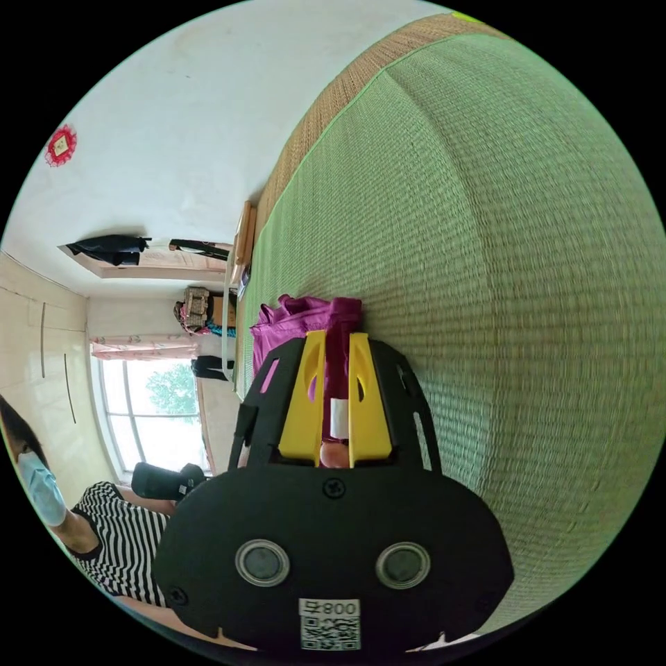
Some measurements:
Going by depth from the camera, is the spot at pixel [221, 460] the nearer one relative to the spot at pixel [157, 347]? Format: JSON

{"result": false}

Checking: how far is the spot at pixel [168, 341] from the spot at pixel [414, 272], in m? Format: JSON

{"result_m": 3.7}

For this image, determine the depth of the spot at pixel [442, 191]. In m, please. Format: JSON

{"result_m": 0.1}

What is the depth value of the spot at pixel [211, 405], in m? Format: JSON

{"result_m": 3.2}

What distance separates the spot at pixel [168, 341] from the camera, in m? Format: JSON

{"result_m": 2.6}

Distance of the spot at pixel [221, 460] relative to the spot at pixel [211, 405], in m? Format: JSON

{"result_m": 1.3}

Judging by depth only, is the spot at pixel [173, 288] nearer to the viewer than the spot at pixel [414, 272]? Format: JSON

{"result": false}

